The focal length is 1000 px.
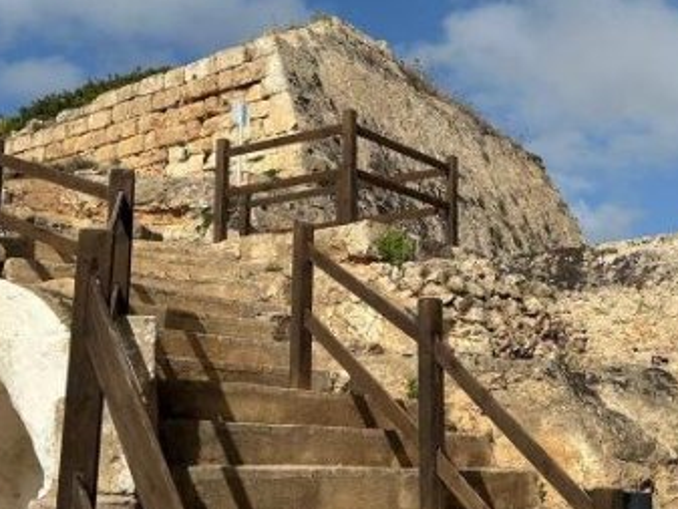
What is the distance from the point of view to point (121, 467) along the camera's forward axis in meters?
3.77

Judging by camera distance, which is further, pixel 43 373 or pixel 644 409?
pixel 644 409

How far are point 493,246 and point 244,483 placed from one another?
1562 centimetres

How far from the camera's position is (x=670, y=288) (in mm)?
16578

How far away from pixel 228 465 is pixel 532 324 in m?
4.32

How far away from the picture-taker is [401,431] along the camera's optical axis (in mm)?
5261

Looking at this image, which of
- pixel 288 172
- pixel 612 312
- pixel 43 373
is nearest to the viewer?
pixel 43 373

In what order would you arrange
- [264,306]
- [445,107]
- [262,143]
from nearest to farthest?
[264,306] < [262,143] < [445,107]

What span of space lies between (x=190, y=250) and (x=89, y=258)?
4.27 metres

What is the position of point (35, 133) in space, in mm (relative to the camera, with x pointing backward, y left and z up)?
(-17650, 5213, 2081)

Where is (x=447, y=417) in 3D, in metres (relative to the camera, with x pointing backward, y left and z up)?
(-6.41, -0.70, -1.05)

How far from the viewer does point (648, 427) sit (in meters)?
7.06

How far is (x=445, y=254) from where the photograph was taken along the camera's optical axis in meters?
7.95

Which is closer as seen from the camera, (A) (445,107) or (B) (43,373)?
(B) (43,373)

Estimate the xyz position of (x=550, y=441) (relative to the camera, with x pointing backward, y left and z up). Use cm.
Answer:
(-619, -133, -117)

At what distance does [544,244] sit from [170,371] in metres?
17.8

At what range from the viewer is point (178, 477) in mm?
4007

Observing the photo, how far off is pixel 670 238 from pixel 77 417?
51.3 ft

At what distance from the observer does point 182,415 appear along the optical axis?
4695 mm

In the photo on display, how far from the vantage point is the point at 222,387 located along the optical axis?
16.3 ft

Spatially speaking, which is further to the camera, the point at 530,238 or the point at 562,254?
the point at 530,238

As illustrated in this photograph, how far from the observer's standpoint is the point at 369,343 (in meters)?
7.17

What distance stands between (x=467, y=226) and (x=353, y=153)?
1075cm
